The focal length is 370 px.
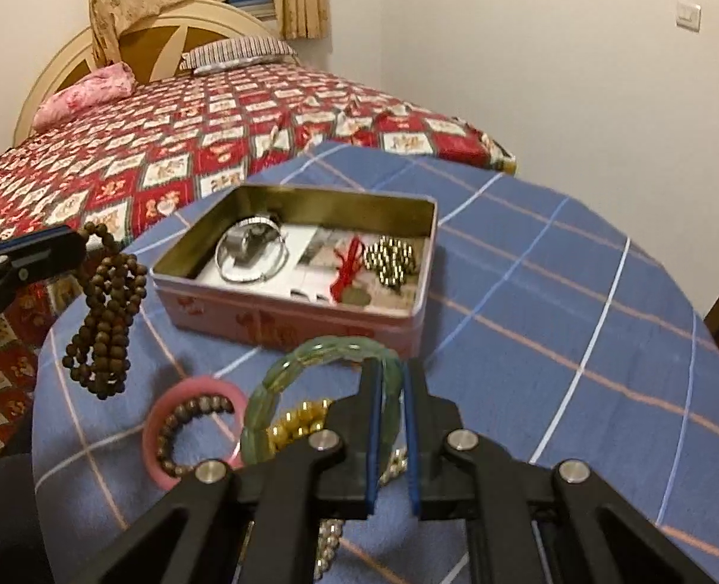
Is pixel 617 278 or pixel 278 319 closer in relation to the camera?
pixel 278 319

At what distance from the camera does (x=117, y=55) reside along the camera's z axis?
1429 millimetres

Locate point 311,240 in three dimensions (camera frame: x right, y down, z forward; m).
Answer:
(-0.046, -0.048, 0.339)

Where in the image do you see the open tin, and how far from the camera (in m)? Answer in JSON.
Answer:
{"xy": [292, 315], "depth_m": 0.218}

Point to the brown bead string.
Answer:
(105,312)

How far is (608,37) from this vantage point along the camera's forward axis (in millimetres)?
816

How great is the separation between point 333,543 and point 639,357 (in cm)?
24.4

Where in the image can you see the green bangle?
(292, 378)

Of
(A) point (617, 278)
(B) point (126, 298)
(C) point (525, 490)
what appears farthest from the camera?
(A) point (617, 278)

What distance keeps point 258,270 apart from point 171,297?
0.09 m

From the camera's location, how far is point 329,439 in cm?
7.9

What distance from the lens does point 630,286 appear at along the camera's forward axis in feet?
0.89

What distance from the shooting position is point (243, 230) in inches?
12.01

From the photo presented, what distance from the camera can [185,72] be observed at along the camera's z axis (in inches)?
66.85

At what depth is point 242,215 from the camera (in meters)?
0.36

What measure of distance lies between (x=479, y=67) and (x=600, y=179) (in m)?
0.83

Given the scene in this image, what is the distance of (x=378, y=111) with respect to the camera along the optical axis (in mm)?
667

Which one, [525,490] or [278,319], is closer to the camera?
[525,490]

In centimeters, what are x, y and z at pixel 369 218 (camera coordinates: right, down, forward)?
(0.9, -6.8, 33.4)

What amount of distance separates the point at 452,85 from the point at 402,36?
584 mm
